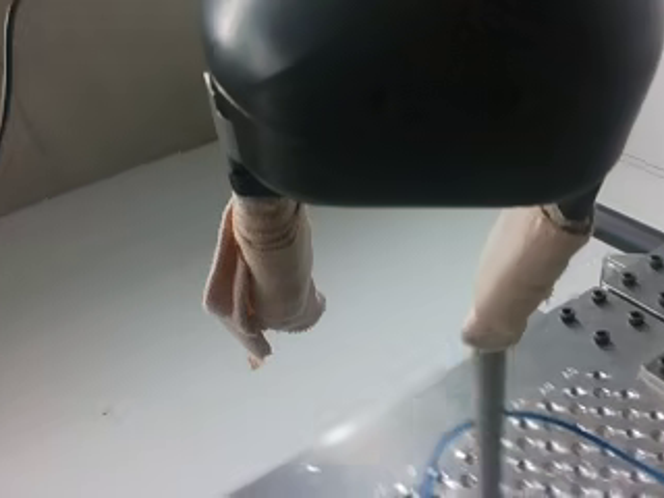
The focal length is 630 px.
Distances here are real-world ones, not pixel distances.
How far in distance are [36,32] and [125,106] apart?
36.2 centimetres

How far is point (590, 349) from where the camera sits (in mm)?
394

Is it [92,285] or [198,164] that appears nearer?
[92,285]

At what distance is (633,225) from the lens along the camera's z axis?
549 millimetres

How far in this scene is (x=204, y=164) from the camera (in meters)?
2.38

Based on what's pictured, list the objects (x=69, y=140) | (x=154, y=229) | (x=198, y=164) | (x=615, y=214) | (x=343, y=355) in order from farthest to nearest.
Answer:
1. (x=198, y=164)
2. (x=69, y=140)
3. (x=154, y=229)
4. (x=343, y=355)
5. (x=615, y=214)

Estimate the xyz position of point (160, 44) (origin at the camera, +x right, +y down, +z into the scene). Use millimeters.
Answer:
(-596, -713, 2267)

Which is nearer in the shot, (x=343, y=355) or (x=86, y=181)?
(x=343, y=355)

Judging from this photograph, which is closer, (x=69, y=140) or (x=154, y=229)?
(x=154, y=229)

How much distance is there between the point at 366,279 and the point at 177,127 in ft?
3.80

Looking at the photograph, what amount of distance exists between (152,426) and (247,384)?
0.705 ft

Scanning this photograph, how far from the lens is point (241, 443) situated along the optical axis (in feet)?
4.20

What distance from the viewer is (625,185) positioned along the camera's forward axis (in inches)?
70.30

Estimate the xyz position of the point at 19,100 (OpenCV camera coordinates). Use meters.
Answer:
(-1.001, -0.476, 2.101)

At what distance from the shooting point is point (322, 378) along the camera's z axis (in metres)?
1.39

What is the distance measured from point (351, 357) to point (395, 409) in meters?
1.06

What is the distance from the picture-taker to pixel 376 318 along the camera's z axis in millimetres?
1523

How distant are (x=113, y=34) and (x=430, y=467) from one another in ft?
7.07

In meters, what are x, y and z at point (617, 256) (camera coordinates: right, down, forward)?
(0.223, 0.006, 0.485)

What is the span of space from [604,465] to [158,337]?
1396 millimetres

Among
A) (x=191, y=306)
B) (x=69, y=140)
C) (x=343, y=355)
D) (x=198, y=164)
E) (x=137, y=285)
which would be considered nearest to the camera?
(x=343, y=355)

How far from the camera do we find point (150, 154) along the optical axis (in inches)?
95.19

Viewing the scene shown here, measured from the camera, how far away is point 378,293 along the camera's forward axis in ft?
5.25
